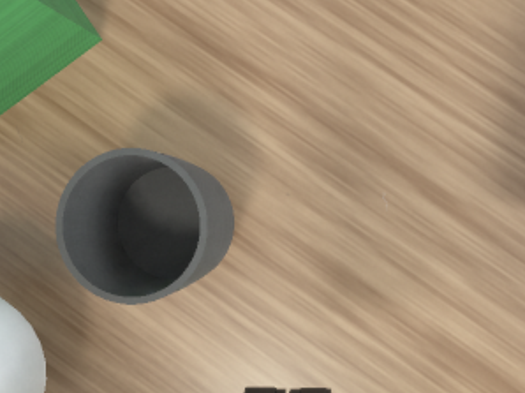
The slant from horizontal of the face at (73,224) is 90°.
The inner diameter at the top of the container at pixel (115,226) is 4.2 cm.
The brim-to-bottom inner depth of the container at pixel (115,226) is 3.7 cm.
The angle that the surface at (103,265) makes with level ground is 89°.
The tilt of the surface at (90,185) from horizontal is 89°.
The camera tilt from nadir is 11°.
